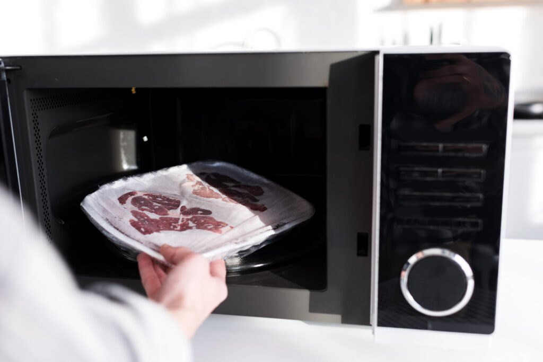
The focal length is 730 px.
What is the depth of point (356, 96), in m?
0.692
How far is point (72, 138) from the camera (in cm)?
88.2
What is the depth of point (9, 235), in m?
0.485
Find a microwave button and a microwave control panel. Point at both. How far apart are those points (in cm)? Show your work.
Microwave button: pixel (444, 149), depth ≈ 67.4 cm
Microwave control panel: pixel (443, 189), depth ≈ 68.1 cm
Offset across the image ≈ 3.8 cm
Depth offset = 68.1 − 67.4 = 0.7 cm
Total distance = √(offset across the image² + depth offset²) = √(3.8² + 0.7²) = 3.9 cm
